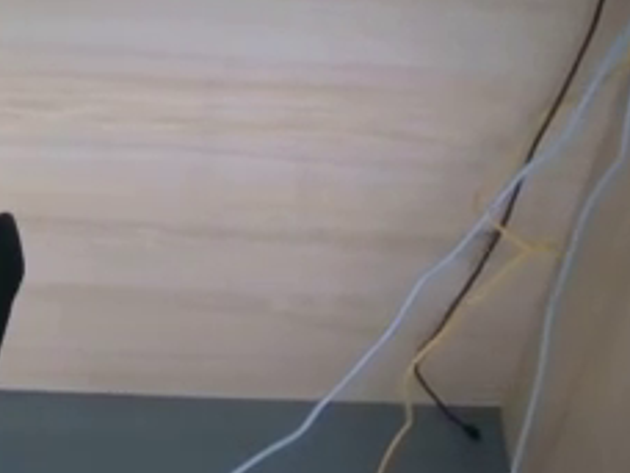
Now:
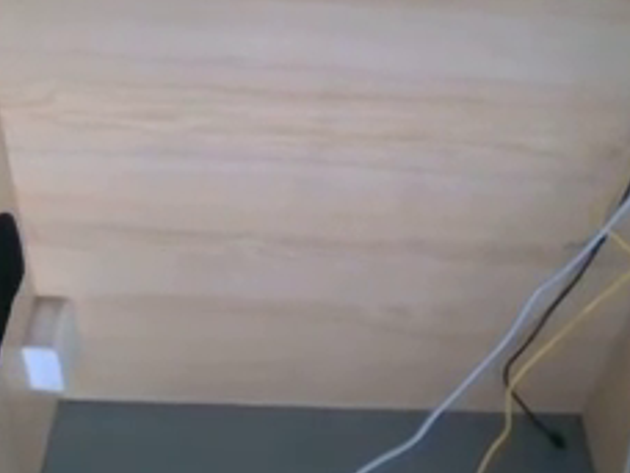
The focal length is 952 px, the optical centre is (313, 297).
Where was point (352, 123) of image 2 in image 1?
[235, 110]
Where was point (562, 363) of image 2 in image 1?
[473, 355]
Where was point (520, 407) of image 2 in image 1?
[431, 400]
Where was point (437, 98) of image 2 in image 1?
[319, 85]
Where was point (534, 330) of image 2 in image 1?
[442, 321]
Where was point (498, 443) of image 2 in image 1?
[401, 435]
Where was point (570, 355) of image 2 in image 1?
[480, 347]
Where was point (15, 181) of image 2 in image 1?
out of view
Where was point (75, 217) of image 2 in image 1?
out of view
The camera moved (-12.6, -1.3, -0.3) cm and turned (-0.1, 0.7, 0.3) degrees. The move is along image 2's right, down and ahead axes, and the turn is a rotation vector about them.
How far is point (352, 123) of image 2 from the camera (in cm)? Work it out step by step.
Match in image 1: (235, 110)
Lens distortion: small
Without the rotation = (235, 110) rotated by (0.1, -0.7, -0.3) degrees = (222, 109)
Parallax in x = 222 - 352 = -130 px
Pixels from centre = 222 - 313 = -91 px
Depth = (focal length * move right - pixels from centre * move ahead) / parallax = (952 * (-12.6) - (-91) * (-0.3)) / (-130) = (-11995.2 - 27.3) / (-130) = -12022.5 / (-130) = 92.5 cm
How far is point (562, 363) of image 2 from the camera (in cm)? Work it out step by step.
Match in image 1: (473, 355)
Lens distortion: small
Without the rotation = (473, 355) rotated by (0.1, -0.7, -0.3) degrees = (461, 352)
Parallax in x = 461 - 562 = -101 px
Pixels from centre = 461 - 313 = 148 px
Depth = (focal length * move right - pixels from centre * move ahead) / parallax = (952 * (-12.6) - 148 * (-0.3)) / (-101) = (-11995.2 - (-44.4)) / (-101) = -11950.8 / (-101) = 118.3 cm
